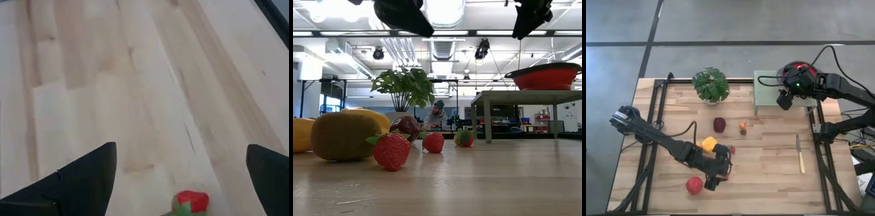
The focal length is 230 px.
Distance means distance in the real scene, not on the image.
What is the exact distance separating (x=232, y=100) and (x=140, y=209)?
0.151m

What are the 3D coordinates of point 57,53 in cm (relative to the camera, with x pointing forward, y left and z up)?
(32.3, 11.6, 7.4)

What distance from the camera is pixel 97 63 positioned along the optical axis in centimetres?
30.4

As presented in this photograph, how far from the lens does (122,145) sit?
0.253 metres

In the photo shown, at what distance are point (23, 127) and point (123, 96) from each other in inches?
4.87

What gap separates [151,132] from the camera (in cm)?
25.4

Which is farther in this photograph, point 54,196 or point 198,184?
point 198,184

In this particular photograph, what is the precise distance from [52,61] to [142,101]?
139 mm

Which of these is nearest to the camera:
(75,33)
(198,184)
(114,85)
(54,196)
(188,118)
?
(54,196)

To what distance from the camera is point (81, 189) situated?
0.071 metres

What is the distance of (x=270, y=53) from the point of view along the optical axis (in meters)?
0.270

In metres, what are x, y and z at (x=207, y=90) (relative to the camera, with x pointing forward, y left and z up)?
(0.264, -0.072, 0.020)

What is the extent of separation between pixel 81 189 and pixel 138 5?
12.48 inches

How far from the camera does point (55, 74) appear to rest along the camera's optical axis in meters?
0.308

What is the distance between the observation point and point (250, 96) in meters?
0.251

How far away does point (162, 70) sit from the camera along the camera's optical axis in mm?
285

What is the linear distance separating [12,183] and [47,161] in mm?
42

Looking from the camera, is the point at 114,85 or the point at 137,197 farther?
the point at 114,85

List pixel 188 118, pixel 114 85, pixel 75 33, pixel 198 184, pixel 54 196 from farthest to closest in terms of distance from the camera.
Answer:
pixel 75 33 → pixel 114 85 → pixel 188 118 → pixel 198 184 → pixel 54 196

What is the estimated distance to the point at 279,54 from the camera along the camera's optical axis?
267 millimetres

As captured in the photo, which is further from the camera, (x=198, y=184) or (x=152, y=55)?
(x=152, y=55)

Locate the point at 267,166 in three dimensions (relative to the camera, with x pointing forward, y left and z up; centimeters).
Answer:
(8.6, -4.7, -2.3)

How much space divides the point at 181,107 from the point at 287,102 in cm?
11.6
